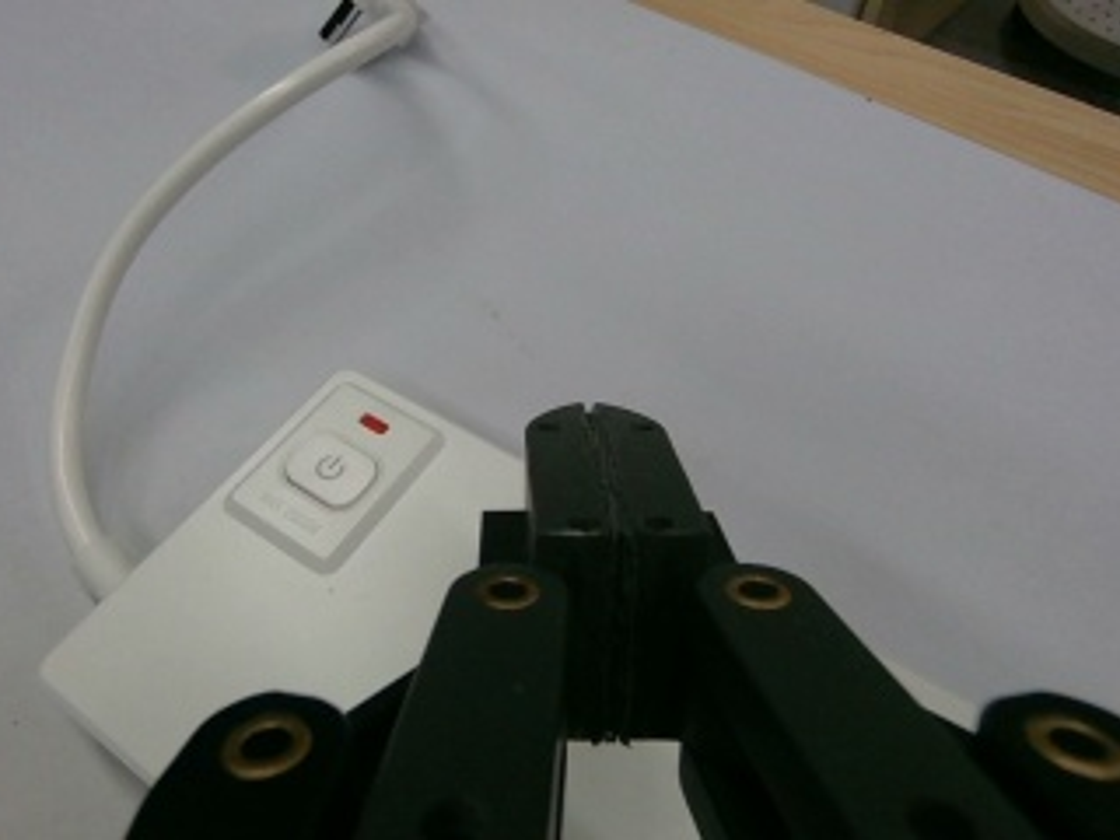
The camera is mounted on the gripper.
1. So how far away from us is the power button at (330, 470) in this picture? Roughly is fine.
About 153 millimetres
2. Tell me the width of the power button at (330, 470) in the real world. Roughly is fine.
About 12 millimetres
